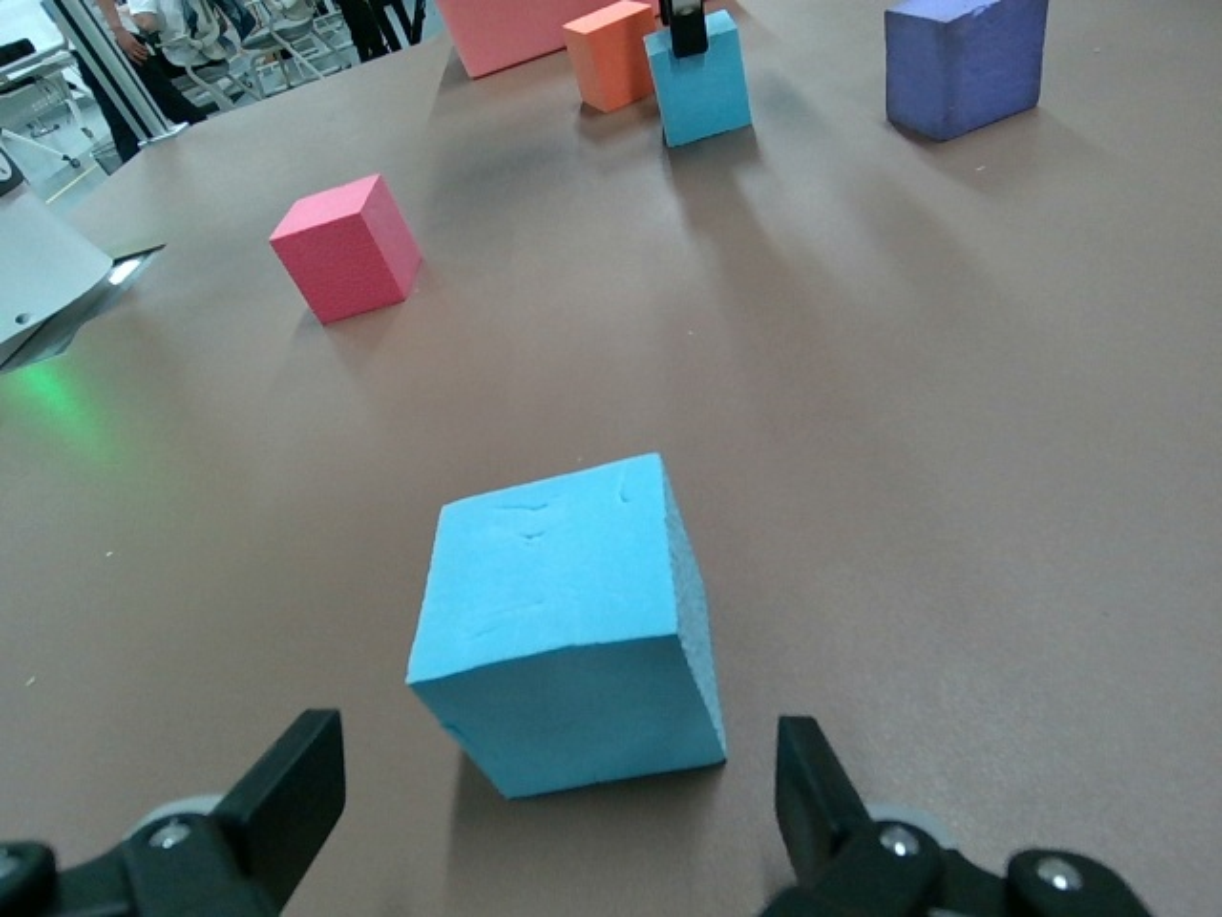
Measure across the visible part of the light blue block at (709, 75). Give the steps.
True size ≈ 5.8 cm
Edge pixels: (656, 87), (742, 69)
Size in the image = √((742 - 656)² + (87 - 69)²) = 88 px
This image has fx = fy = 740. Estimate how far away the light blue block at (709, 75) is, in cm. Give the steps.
Depth = focal length · true size / size in the image = 740 · 5.8 / 88 = 48.8 cm
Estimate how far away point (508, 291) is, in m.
0.43
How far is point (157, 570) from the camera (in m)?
0.33
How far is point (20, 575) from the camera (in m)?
0.36
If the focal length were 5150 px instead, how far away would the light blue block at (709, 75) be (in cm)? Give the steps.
Depth = focal length · true size / size in the image = 5150 · 5.8 / 88 = 339.4 cm
